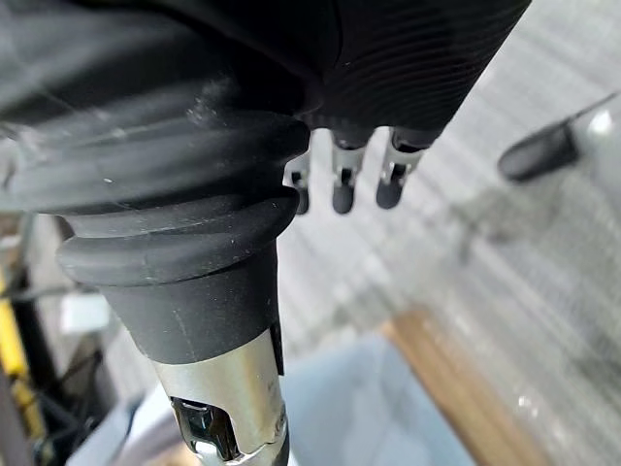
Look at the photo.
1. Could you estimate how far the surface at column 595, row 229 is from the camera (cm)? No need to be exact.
45 cm
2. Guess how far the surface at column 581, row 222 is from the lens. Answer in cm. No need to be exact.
46 cm
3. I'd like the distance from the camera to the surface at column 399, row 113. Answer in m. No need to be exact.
0.09 m
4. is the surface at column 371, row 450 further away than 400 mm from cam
no
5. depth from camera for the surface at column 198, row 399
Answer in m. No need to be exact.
0.08 m
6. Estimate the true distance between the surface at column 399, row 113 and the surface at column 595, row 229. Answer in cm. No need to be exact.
55 cm
